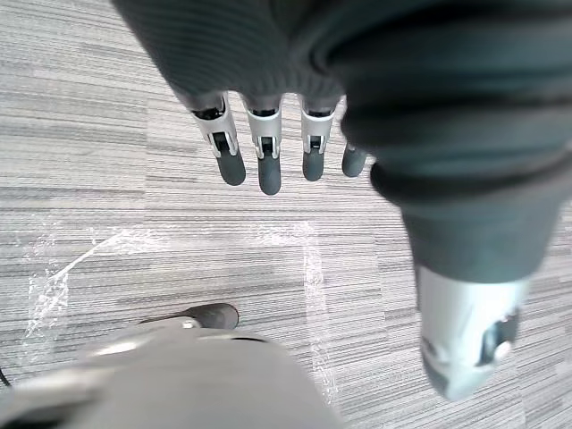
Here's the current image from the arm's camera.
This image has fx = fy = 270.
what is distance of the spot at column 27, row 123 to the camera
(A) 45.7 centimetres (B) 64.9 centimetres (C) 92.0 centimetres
A

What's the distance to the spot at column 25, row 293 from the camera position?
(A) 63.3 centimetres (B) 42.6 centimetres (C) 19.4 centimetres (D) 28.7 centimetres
B

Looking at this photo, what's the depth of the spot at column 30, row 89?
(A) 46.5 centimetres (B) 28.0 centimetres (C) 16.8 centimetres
A

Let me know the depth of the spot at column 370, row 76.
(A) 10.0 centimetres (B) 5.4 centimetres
B

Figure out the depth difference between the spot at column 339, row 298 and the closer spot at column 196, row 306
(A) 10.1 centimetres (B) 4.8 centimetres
A

